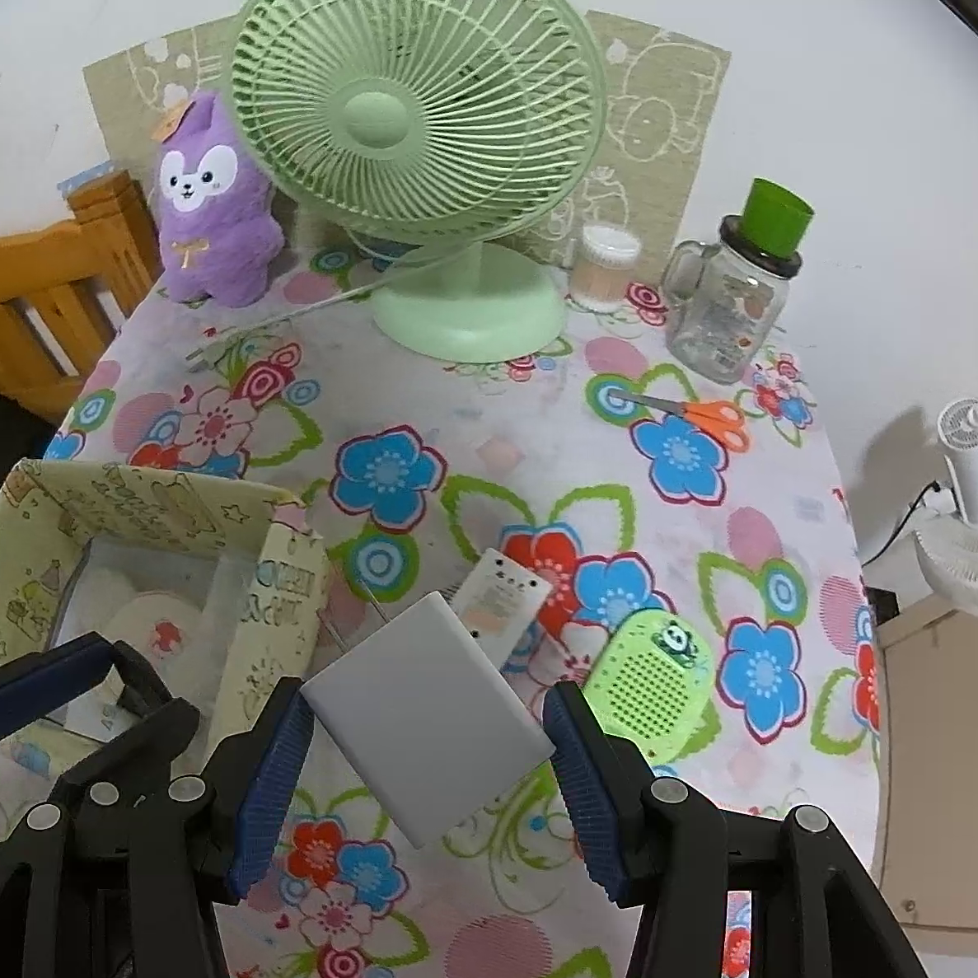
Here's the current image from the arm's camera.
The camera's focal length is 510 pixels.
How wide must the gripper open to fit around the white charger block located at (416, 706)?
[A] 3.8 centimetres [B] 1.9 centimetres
A
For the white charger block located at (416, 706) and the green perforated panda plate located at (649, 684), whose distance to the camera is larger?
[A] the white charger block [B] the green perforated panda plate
B
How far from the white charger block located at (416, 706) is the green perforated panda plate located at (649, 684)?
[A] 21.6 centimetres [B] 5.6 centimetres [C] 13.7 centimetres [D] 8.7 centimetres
A
